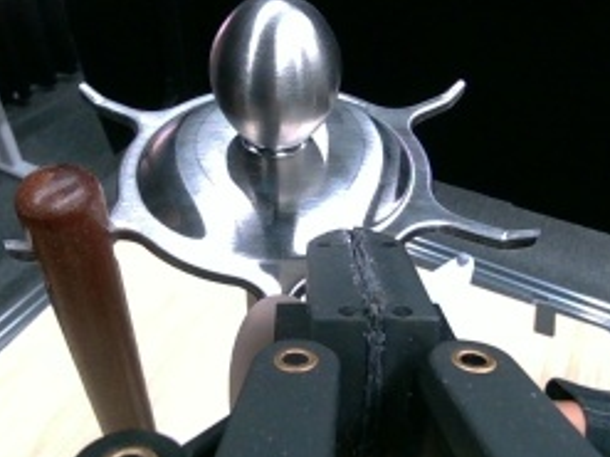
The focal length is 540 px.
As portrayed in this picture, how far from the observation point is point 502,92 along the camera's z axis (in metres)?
1.311

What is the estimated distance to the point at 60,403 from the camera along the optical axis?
1.674 feet

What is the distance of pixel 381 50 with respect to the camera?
1364 millimetres

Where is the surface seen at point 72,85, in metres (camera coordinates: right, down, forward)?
(-1.018, -0.629, 2.342)

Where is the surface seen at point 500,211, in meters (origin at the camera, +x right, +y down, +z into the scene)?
(0.611, -0.054, 1.678)

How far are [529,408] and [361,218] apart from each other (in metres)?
0.076

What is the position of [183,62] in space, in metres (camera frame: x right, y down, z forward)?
(-0.360, -0.492, 1.596)

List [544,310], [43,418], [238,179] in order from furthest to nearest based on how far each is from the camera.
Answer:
[544,310] → [43,418] → [238,179]

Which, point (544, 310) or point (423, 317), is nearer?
point (423, 317)

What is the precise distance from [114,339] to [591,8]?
1280mm

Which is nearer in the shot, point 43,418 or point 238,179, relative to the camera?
point 238,179

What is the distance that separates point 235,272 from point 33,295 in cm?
152.0

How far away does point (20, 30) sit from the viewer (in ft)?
7.005

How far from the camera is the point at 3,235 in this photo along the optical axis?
1.615 m

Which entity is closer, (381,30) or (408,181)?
(408,181)

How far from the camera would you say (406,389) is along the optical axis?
80mm

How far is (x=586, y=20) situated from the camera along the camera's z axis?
3.746ft

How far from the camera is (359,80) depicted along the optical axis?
56.83 inches

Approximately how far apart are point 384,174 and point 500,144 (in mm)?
1373

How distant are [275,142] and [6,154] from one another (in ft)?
6.400

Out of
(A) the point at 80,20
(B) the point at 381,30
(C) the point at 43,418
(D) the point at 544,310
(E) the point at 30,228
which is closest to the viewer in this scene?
(E) the point at 30,228

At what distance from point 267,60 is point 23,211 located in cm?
6.1

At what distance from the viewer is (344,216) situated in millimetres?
133
